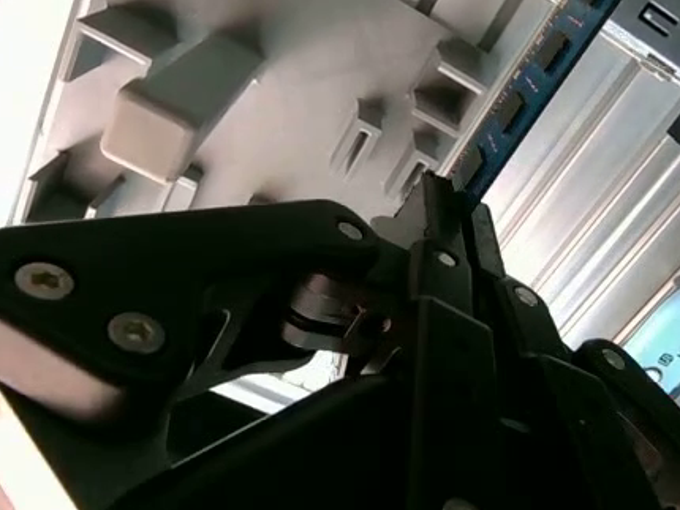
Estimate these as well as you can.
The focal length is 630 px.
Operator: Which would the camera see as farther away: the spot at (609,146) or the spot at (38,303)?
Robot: That's the spot at (609,146).
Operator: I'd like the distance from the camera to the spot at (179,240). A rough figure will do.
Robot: It's roughly 10 cm from the lens.
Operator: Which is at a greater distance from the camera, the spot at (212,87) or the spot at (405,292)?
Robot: I think the spot at (212,87).
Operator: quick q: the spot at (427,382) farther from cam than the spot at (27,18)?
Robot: no
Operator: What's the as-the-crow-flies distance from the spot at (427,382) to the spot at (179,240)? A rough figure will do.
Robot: I get 4 cm.
